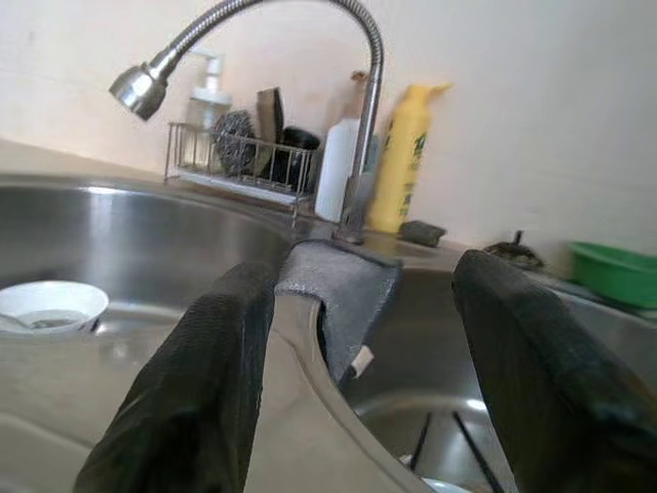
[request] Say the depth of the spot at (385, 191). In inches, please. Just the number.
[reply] 21.1
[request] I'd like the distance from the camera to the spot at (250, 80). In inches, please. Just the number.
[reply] 23.5
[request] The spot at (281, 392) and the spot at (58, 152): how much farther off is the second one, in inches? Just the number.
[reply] 19.6
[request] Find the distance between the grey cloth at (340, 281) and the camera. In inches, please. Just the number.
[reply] 14.1
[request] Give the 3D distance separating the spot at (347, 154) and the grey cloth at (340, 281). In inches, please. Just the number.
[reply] 8.5
